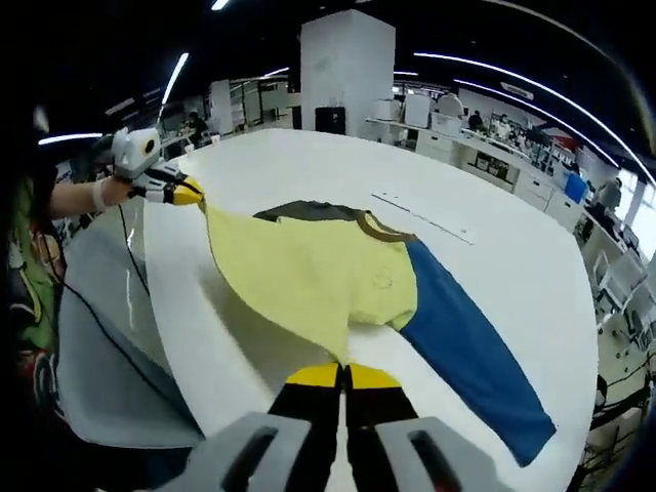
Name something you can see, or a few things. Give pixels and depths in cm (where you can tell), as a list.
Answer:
- white table [308,154]: 85.6 cm
- brown collar band [384,228]
- blue sleeve [472,354]: 23.4 cm

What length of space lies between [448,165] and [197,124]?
5351mm

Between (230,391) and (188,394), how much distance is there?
63 mm

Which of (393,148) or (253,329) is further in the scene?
(393,148)

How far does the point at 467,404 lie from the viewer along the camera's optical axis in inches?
7.29

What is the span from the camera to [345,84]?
81.08 inches

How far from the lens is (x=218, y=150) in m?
1.103

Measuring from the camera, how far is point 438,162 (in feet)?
2.874

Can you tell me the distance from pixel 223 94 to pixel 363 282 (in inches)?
248.59

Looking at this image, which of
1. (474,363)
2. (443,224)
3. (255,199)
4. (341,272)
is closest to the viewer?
(474,363)

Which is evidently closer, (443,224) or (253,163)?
(443,224)

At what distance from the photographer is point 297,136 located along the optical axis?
1.193m

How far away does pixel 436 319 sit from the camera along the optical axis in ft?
0.917

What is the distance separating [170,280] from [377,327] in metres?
0.375

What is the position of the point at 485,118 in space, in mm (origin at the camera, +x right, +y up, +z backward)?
(3774, 3735, -3707)

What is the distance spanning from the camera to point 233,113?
13.732ft

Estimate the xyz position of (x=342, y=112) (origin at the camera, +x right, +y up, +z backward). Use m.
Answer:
(0.042, 1.885, -2.241)

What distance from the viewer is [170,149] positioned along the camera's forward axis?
10.531ft
